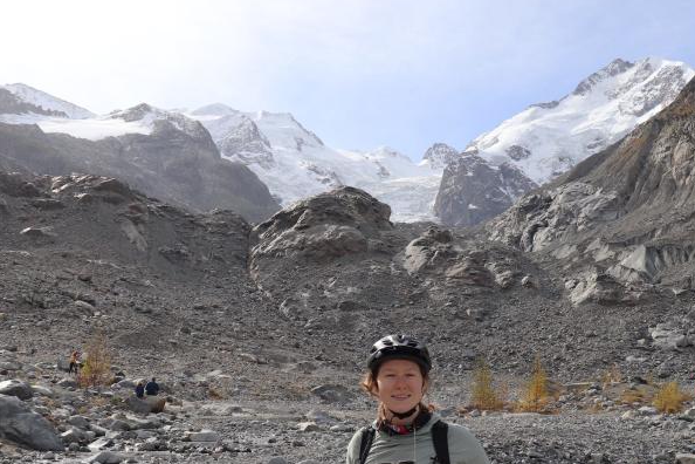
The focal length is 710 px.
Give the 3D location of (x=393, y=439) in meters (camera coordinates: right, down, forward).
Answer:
(0.26, 1.16, 3.92)

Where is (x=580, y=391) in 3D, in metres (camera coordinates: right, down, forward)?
(11.96, 8.19, 35.77)

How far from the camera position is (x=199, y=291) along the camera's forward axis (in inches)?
2323

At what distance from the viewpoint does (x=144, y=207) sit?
70.1m

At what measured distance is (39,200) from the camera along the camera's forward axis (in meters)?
65.8

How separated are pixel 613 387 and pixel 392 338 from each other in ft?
114

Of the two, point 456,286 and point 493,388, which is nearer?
point 493,388

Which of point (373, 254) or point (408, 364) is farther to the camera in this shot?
point (373, 254)

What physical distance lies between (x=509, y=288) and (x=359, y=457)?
177ft

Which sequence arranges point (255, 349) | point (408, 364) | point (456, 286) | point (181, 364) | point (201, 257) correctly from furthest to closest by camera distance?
point (201, 257) → point (456, 286) → point (255, 349) → point (181, 364) → point (408, 364)

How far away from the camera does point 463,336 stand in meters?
49.7

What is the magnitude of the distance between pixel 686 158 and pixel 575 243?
15.4 metres

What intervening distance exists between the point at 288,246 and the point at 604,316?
30130mm

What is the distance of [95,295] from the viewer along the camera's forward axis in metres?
47.8

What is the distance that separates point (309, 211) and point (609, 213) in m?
32.0

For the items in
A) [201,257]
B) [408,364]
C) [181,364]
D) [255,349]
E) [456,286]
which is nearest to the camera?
[408,364]

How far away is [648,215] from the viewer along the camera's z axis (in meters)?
69.5

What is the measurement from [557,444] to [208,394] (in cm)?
1766

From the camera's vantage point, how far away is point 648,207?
7205 cm

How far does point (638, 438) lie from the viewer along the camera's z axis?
66.0 ft

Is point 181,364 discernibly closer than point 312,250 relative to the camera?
Yes

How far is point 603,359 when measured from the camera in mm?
42970

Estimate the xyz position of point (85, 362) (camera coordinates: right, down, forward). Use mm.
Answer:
(-10362, 5194, 28421)
